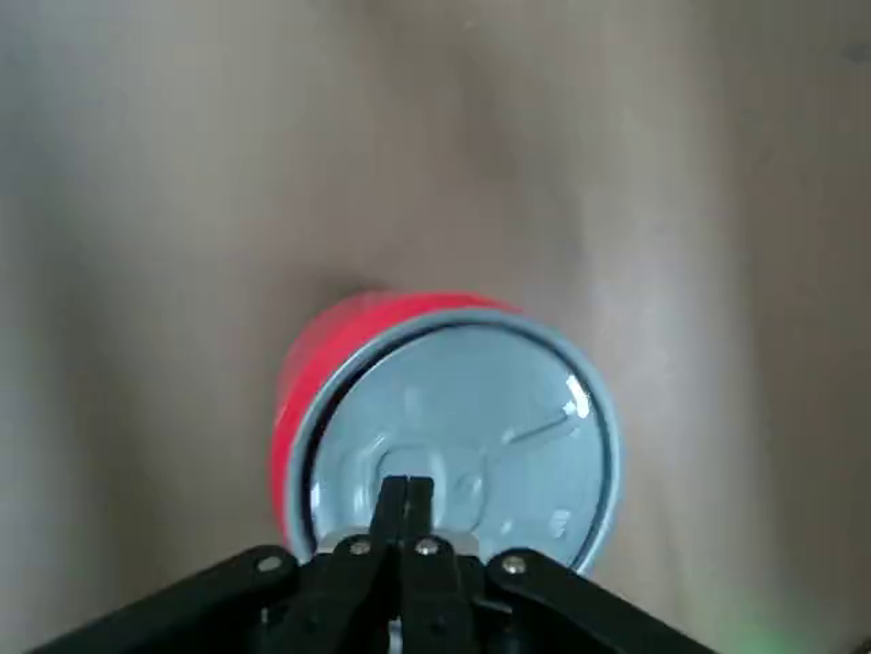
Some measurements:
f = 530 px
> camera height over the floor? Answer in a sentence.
It's 437 millimetres up.
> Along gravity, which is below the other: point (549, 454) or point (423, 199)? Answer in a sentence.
Point (423, 199) is lower.
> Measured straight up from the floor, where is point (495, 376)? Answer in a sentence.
Its height is 211 millimetres.
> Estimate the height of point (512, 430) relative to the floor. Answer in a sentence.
Its height is 208 millimetres.
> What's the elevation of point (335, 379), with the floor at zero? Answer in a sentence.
It's 207 millimetres up.
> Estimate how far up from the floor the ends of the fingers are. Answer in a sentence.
The tips are 287 millimetres up.
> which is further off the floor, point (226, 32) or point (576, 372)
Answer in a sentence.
It's point (576, 372).
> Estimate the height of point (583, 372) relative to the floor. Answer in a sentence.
Its height is 215 millimetres.
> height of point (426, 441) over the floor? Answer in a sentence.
It's 206 millimetres up.
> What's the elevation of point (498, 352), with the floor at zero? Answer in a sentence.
It's 212 millimetres up.
